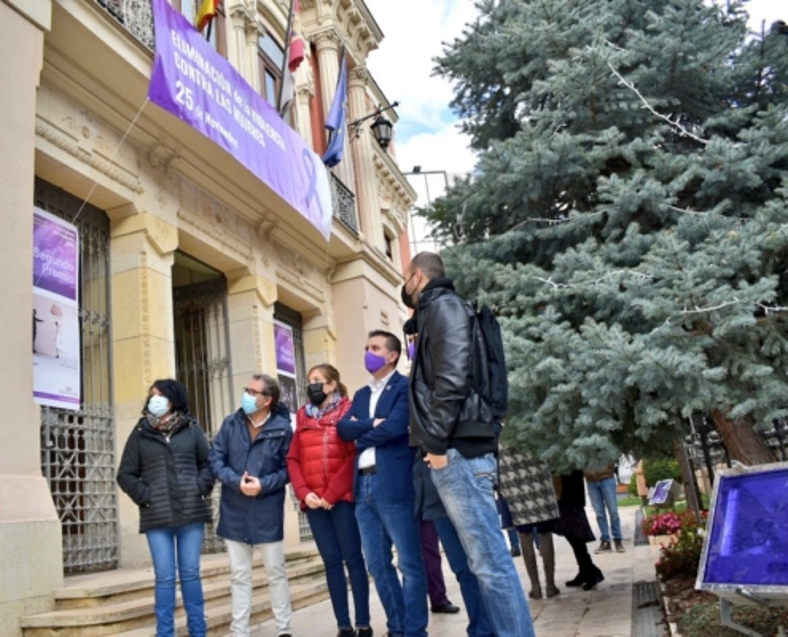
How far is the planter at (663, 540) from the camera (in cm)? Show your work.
Edge pixels: (648, 540), (674, 538)
True size ≈ 38.2 cm
Apparent size = √((674 − 648)² + (540 − 538)²) = 26 px
Focal length ≈ 730 px
Depth = focal length × true size / apparent size = 730 × 38.2 / 26 = 1072.5 cm
